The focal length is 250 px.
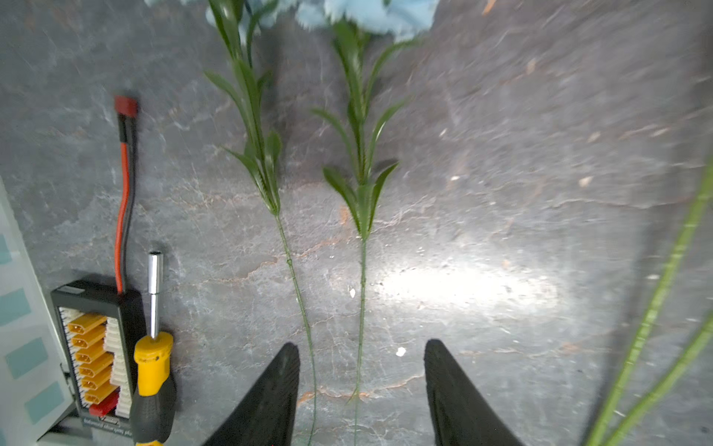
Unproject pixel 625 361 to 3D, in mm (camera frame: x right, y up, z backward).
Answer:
(186, -95, -174)

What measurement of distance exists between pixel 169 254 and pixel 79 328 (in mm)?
93

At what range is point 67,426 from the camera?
27.6cm

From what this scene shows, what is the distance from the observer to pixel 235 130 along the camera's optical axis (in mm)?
173

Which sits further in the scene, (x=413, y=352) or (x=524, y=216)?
(x=413, y=352)

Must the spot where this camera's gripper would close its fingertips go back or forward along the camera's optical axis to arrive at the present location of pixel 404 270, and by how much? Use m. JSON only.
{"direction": "forward", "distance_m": 0.085}

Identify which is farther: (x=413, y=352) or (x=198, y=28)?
(x=413, y=352)

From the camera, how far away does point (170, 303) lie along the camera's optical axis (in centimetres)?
21.6

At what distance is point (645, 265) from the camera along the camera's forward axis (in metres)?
0.158

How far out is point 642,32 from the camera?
5.19 inches

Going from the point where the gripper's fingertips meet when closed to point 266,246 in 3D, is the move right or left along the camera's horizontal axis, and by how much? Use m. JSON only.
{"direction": "left", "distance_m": 0.072}

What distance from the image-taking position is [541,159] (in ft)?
0.499

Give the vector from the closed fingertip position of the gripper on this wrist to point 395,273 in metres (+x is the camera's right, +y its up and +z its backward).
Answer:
(0.026, 0.012, -0.086)

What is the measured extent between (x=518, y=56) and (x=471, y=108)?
3.4 centimetres

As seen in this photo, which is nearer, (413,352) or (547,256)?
(547,256)

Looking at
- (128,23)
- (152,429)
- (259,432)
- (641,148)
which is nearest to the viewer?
(259,432)

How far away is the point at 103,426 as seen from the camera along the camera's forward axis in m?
0.238

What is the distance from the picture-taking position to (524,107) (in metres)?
0.147

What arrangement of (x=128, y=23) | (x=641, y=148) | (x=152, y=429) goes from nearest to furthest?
(x=641, y=148), (x=128, y=23), (x=152, y=429)

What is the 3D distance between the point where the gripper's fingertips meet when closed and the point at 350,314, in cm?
10.2

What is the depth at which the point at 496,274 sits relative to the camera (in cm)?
17.2

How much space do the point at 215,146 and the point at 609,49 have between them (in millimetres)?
246

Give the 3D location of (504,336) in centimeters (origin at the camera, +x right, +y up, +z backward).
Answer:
(10.5, -8.2, -18.2)

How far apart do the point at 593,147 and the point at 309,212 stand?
18.1 centimetres

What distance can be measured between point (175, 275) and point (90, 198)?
0.088 metres

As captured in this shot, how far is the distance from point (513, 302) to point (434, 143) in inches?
4.65

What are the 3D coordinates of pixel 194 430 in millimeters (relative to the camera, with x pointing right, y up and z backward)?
(-166, -201, -249)
